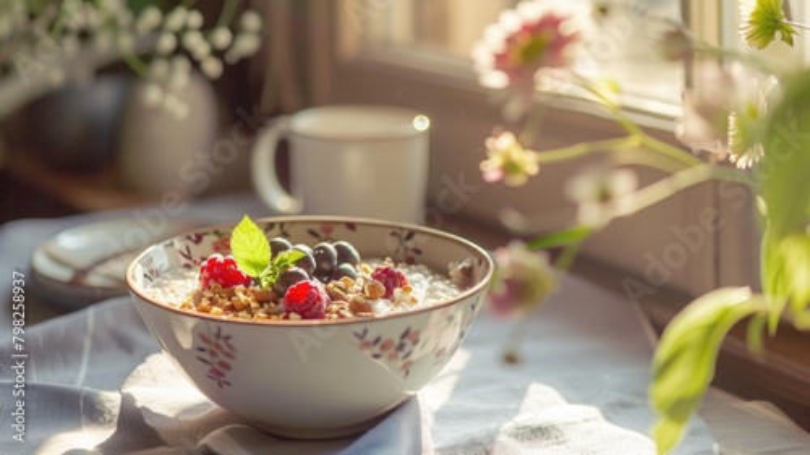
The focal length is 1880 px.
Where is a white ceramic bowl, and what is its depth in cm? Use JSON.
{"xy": [315, 350], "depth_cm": 80.5}
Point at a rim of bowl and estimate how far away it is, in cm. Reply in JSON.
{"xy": [321, 323], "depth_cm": 79.8}
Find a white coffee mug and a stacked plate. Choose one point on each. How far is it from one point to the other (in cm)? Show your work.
White coffee mug: pixel (347, 162), depth ≈ 109.5 cm
Stacked plate: pixel (93, 259), depth ≈ 109.1 cm
Offset across the image ≈ 15.8 cm
Depth offset = 109.5 − 109.1 = 0.4 cm
Total distance = √(offset across the image² + depth offset²) = √(15.8² + 0.4²) = 15.8 cm
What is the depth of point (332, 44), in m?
1.33
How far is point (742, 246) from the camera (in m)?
0.98
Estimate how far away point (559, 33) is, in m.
0.66
